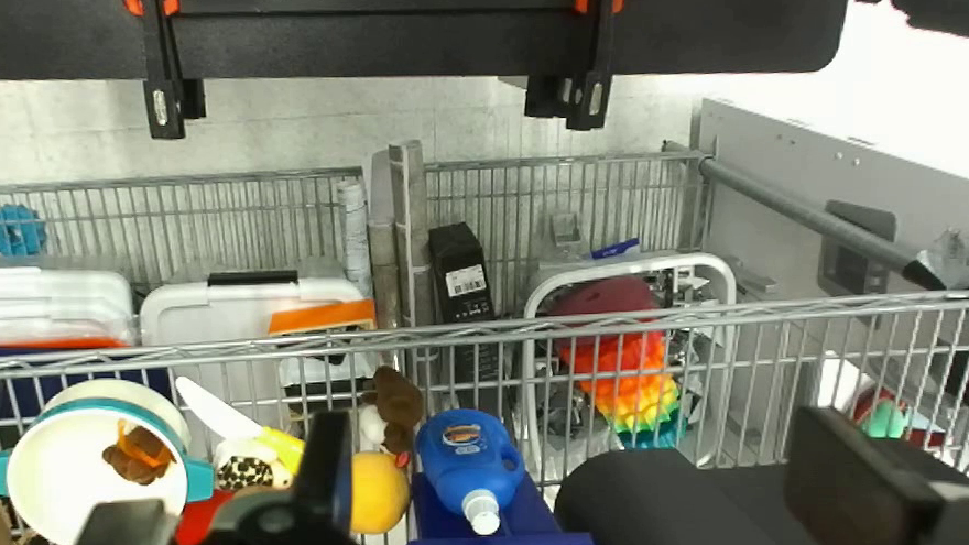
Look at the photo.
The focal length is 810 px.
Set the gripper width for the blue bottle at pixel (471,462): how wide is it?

That'd be about 0.070 meters.

